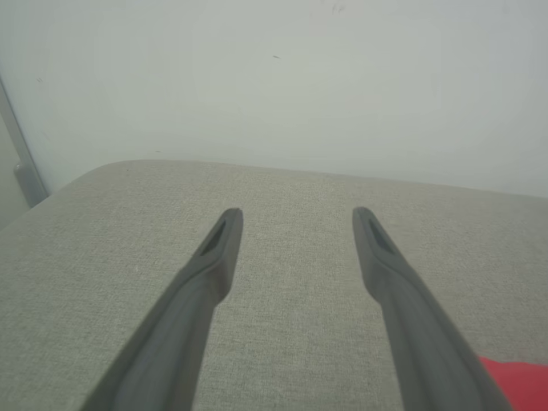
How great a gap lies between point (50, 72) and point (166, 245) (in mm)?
602

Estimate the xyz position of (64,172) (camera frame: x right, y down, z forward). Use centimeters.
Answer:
(-56.2, -9.1, 80.4)

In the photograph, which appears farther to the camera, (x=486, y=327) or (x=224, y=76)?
(x=224, y=76)

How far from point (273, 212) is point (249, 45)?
0.368 m

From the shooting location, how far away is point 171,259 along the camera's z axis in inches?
11.81

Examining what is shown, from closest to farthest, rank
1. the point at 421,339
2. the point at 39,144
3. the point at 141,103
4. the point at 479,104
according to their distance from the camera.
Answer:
the point at 421,339 → the point at 479,104 → the point at 141,103 → the point at 39,144

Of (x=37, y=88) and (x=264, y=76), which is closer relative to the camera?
(x=264, y=76)

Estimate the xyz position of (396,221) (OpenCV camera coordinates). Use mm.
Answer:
(162, 21, 357)

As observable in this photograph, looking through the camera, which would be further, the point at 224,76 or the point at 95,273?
the point at 224,76

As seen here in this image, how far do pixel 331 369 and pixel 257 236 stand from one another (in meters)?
0.162

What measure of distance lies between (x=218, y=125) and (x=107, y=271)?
438mm

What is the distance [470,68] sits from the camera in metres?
0.495

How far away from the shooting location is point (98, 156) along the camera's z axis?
75.3cm

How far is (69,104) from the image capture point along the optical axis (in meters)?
0.684

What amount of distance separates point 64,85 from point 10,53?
0.419 feet

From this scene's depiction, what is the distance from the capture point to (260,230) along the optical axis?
34.0cm

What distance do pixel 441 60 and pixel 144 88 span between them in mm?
618

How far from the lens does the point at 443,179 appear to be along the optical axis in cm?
63.0

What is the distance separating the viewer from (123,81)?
628 mm

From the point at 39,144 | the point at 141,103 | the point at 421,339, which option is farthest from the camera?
the point at 39,144

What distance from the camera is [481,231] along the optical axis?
34.1 cm

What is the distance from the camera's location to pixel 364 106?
569mm

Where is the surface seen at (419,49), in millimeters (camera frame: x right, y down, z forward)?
(276, -300, 493)
